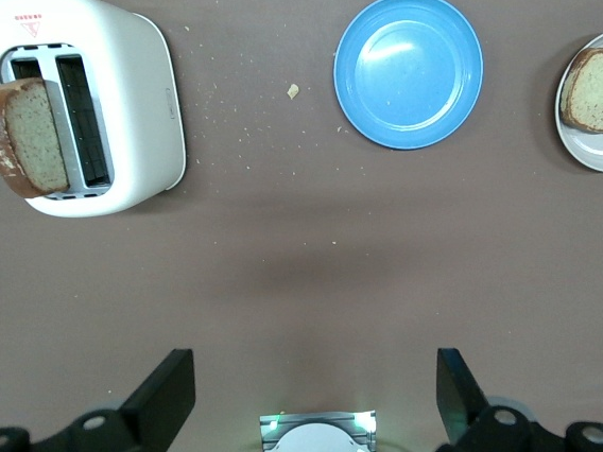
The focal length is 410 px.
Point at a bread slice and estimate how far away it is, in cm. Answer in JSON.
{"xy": [32, 160], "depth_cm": 36.8}
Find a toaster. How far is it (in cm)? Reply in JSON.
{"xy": [100, 54], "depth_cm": 39.2}
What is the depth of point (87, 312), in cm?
62.8
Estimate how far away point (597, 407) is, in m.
0.715
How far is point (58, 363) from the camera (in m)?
0.647
